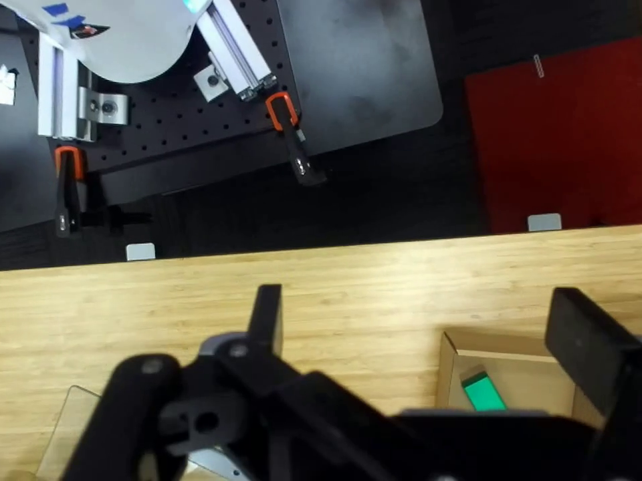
> In terms of depth, which comes first from the camera: the point at <580, 134> or the point at <142, 448>?
the point at <142, 448>
> distance the point at <475, 212> and the point at <453, 65>
about 395 millimetres
> For this image, determine the depth of the point at <82, 148>.
about 606 millimetres
> What is the true 3D distance from the point at <580, 134> to the point at <142, 448>?
about 1422 millimetres
> Give the depth of the point at <453, 65> relative to the camera.
about 1297 millimetres
> Camera-wise, the point at <585, 273> or the point at <475, 212>, which is closer?
the point at <585, 273>
> distance from the point at <82, 148> to the point at <388, 129>?
about 372 millimetres
